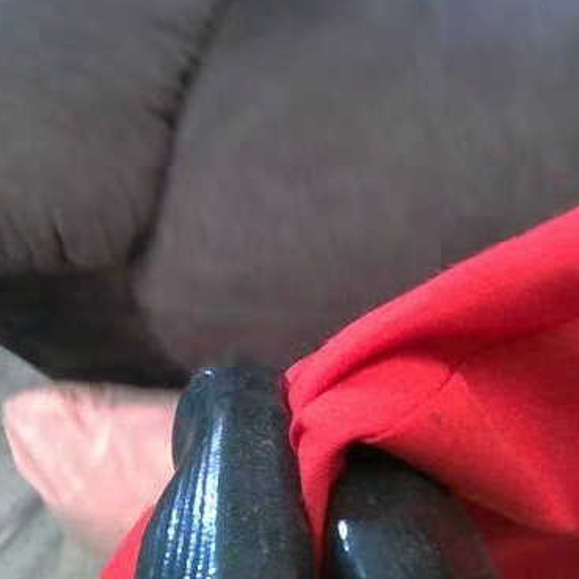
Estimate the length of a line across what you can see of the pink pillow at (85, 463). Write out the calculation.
Actual span ~ 14.7 cm
Opposite edges: (81, 538), (91, 385)
Span in the image = sqrt((91 - 81)**2 + (538 - 385)**2) = 153 px
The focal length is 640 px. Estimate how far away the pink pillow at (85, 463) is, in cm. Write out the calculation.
Depth = focal length * actual span / span in the image = 640 * 14.7 / 153 = 61.5 cm
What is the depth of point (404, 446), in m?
0.063
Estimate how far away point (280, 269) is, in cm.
46.5
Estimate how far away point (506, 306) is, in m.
0.063
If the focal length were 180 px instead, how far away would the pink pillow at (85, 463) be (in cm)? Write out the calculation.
Depth = focal length * actual span / span in the image = 180 * 14.7 / 153 = 17.3 cm
